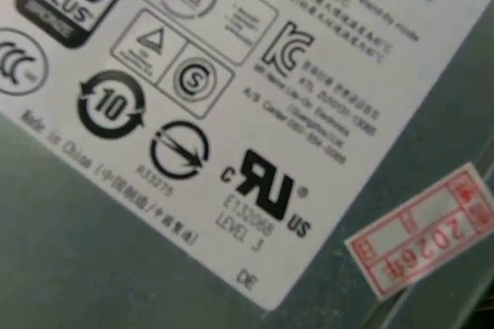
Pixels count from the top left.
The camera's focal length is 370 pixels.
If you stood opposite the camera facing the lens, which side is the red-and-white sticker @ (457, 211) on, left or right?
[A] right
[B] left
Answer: B
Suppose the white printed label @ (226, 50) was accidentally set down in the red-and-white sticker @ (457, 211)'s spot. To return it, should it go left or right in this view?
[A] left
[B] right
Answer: A
